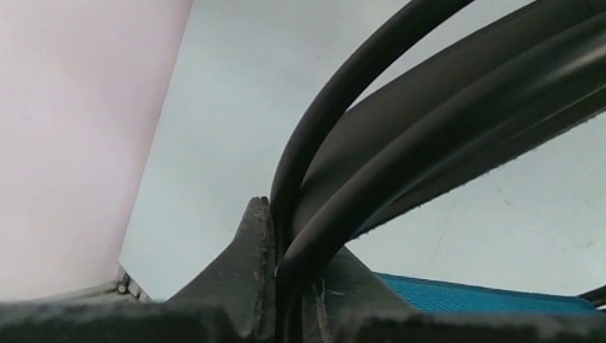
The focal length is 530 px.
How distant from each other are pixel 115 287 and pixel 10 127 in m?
0.309

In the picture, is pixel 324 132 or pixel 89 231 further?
pixel 89 231

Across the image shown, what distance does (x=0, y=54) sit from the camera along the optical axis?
516 millimetres

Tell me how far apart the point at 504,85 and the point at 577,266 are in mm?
375

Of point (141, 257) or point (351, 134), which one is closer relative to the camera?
point (351, 134)

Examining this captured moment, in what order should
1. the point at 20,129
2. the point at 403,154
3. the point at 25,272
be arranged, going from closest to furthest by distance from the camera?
1. the point at 403,154
2. the point at 20,129
3. the point at 25,272

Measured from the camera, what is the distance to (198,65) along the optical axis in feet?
2.075

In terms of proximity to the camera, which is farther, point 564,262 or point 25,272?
point 25,272

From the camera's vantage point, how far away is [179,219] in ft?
2.186

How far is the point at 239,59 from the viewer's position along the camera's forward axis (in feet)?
1.939

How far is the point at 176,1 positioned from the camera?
2.059ft

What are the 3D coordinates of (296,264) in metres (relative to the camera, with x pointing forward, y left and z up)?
(0.090, 0.001, -0.016)

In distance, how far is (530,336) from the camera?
0.034m

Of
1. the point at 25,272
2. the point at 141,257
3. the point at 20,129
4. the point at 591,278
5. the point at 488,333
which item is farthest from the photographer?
the point at 141,257

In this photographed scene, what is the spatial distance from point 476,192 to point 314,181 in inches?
14.04

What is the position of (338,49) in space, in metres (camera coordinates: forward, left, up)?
(0.508, -0.034, 0.118)

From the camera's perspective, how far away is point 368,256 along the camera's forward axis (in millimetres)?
496

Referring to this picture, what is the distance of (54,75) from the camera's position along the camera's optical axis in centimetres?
56.6

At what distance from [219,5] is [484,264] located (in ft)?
1.323

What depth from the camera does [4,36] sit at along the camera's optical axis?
510 mm

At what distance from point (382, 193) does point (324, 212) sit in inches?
0.43

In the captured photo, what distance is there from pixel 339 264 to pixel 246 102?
50.5cm

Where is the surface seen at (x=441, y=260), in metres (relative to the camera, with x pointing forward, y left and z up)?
(0.452, -0.117, -0.075)
